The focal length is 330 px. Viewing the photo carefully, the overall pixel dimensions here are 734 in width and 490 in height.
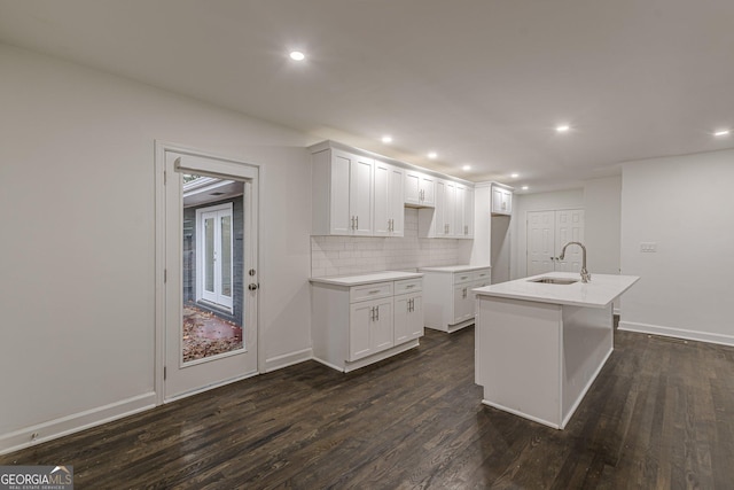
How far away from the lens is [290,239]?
12.1 feet

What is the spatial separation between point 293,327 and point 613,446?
2902 millimetres

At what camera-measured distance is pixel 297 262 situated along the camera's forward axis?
3746 mm

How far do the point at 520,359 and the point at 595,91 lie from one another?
2.29 metres

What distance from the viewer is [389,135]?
13.1 feet

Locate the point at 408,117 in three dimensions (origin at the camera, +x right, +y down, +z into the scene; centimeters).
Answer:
(43, -130, 339)

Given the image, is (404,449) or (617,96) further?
(617,96)

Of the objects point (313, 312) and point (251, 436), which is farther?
point (313, 312)

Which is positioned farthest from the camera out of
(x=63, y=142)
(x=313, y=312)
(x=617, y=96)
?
(x=313, y=312)

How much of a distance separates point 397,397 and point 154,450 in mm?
1810

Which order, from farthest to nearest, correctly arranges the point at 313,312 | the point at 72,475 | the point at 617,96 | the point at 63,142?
the point at 313,312, the point at 617,96, the point at 63,142, the point at 72,475

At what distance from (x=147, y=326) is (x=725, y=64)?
4.75m

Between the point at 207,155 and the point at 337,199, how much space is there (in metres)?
1.35

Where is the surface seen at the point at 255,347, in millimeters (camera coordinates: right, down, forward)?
(-1139, 1039, 3391)

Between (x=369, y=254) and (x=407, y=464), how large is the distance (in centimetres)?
283

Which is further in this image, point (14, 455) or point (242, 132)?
point (242, 132)

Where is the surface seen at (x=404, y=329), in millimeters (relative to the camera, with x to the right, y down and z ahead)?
(456, 1038, 4074)

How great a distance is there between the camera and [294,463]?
6.71 feet

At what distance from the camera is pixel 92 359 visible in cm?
246

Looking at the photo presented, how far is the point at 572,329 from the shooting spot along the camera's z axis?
2.60 metres

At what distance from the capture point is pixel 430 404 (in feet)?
9.17

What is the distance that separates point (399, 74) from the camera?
8.31 ft

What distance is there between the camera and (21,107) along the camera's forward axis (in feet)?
7.21
